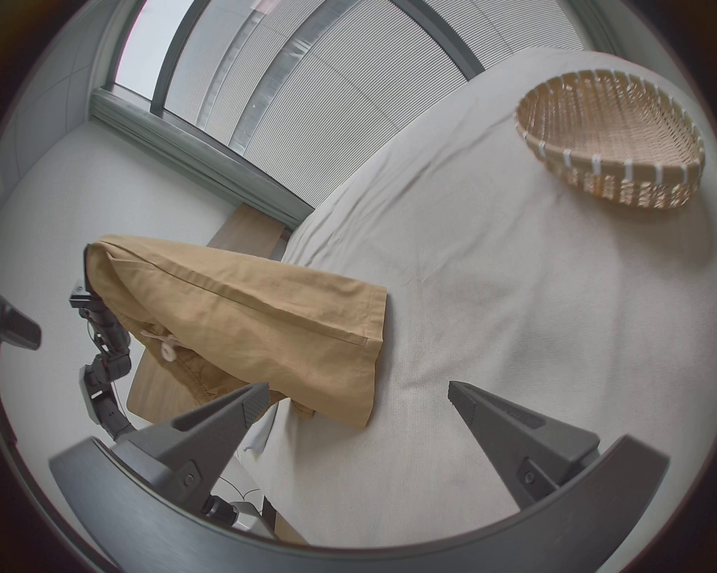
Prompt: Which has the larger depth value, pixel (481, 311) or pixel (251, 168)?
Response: pixel (251, 168)

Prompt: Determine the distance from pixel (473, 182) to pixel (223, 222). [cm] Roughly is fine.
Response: 148 cm

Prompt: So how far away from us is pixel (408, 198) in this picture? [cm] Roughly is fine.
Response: 41 cm

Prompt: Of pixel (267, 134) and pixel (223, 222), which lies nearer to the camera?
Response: pixel (267, 134)

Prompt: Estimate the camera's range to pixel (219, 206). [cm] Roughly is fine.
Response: 119 cm

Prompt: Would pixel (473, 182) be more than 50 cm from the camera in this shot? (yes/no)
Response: no

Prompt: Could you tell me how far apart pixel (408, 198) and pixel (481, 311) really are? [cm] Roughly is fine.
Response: 33 cm

